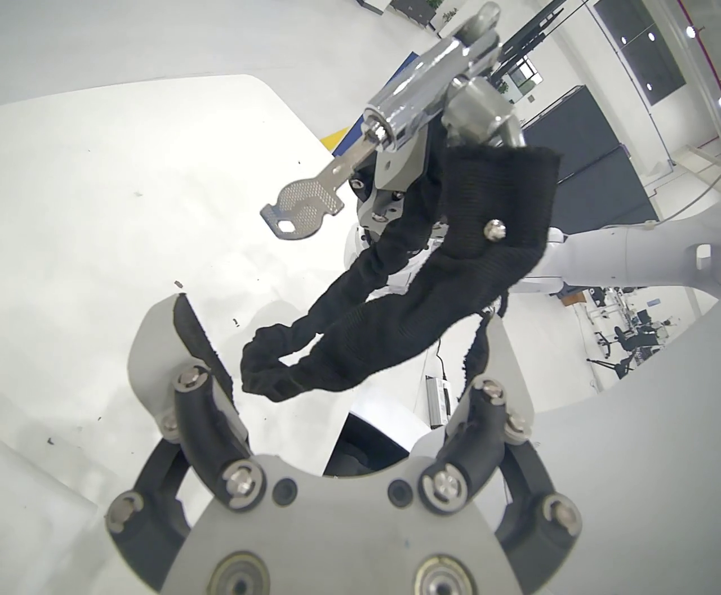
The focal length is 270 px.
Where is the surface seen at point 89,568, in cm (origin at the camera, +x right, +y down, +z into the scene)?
(-20.4, 21.3, 18.1)

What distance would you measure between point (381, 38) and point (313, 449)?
5.920 meters

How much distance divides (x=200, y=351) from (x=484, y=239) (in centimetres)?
9.5

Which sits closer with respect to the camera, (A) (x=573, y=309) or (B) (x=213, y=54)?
(B) (x=213, y=54)

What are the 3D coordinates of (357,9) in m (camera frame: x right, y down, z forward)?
(0.210, -4.862, 4.136)

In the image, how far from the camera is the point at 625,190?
297.7cm

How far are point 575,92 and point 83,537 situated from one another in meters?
4.595

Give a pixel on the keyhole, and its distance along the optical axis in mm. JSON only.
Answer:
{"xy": [375, 133], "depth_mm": 95}

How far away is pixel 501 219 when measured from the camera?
0.077 m

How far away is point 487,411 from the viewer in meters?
0.078

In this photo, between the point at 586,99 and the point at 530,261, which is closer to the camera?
the point at 530,261

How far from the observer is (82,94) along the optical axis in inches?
13.11

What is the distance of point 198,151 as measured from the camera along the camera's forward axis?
426 millimetres

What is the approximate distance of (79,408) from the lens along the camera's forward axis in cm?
22.4

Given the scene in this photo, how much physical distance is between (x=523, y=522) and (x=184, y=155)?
533 millimetres

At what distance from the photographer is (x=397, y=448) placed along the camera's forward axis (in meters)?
0.746

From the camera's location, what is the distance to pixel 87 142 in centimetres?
31.8

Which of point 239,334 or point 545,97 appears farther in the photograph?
point 545,97
